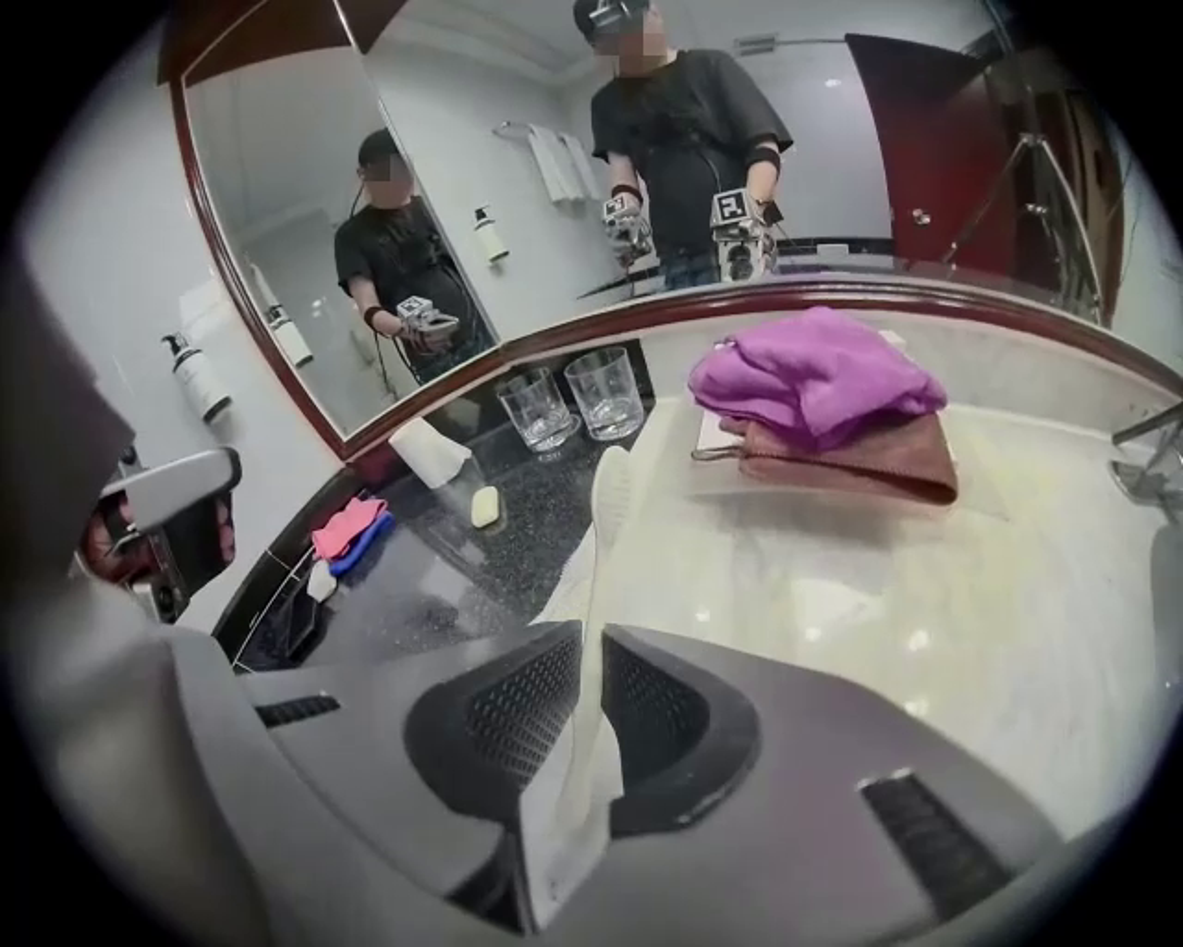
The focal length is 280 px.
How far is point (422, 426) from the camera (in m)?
0.391
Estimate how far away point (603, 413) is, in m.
0.329
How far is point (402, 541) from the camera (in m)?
0.347
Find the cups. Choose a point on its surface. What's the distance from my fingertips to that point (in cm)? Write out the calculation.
Where the fingertips would meet: pixel (577, 609), depth ≈ 10.7 cm
Cups: pixel (536, 407), depth ≈ 34.1 cm
Forward = object depth - fingertip depth = 34.1 - 10.7 = 23.4 cm
Right of the fingertips ≈ -6.6 cm
Down from the fingertips ≈ -14.3 cm
Distance = √(forward² + right² + down²) = √(23.4² + (-6.6)² + (-14.3)²) = 28.2 cm
